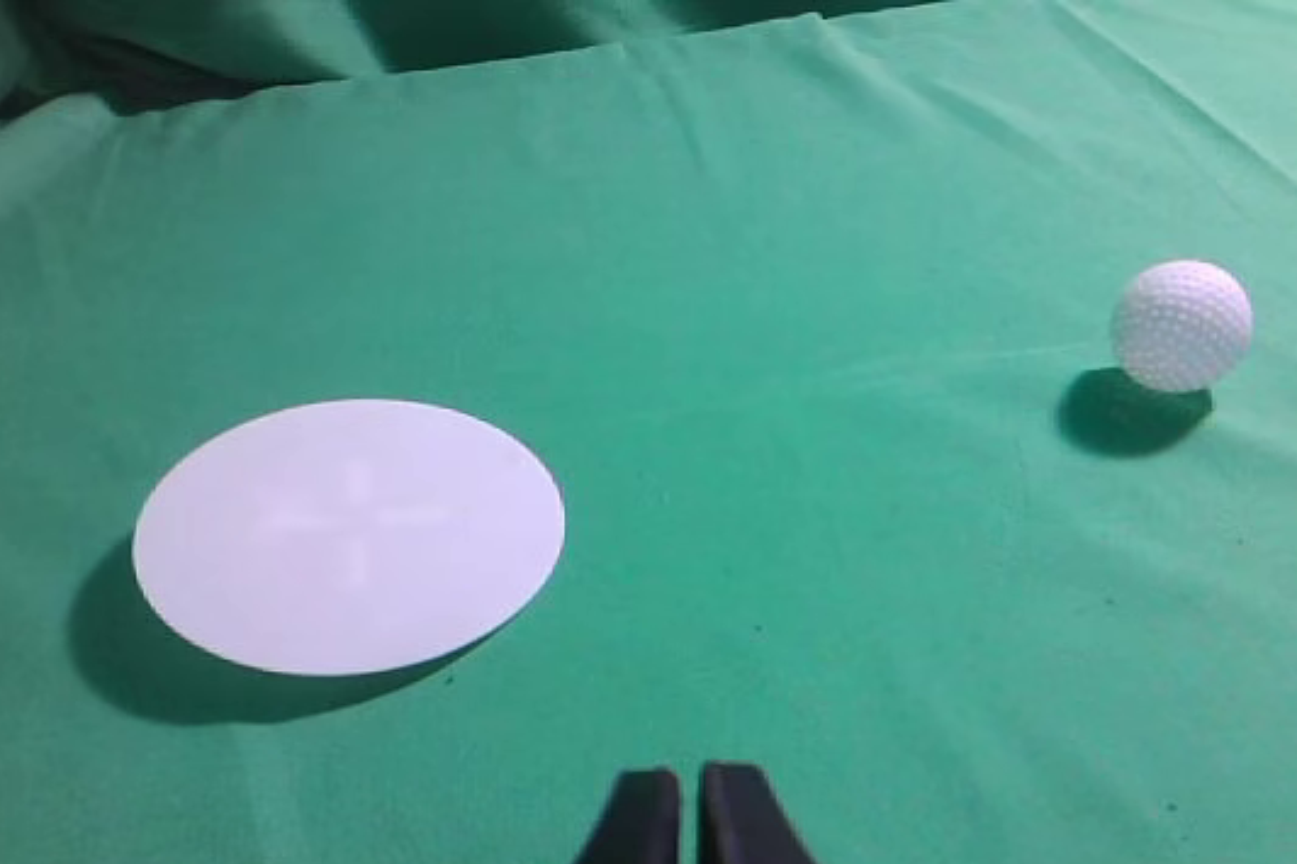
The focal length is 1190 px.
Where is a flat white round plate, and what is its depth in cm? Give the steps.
Position in the image: (346, 531)
Endpoints: (135, 537), (563, 537)
Span in pixels = 563 - 135 = 428 px
Real span ≈ 11.8 cm
Depth = focal length × real span / span in pixels = 1190 × 11.8 / 428 = 32.8 cm
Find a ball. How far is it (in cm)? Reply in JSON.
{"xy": [1183, 324], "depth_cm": 35.1}
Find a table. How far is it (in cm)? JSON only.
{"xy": [818, 485], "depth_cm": 35.5}
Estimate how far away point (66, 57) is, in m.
0.641
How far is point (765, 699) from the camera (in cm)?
29.3
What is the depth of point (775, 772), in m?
0.276
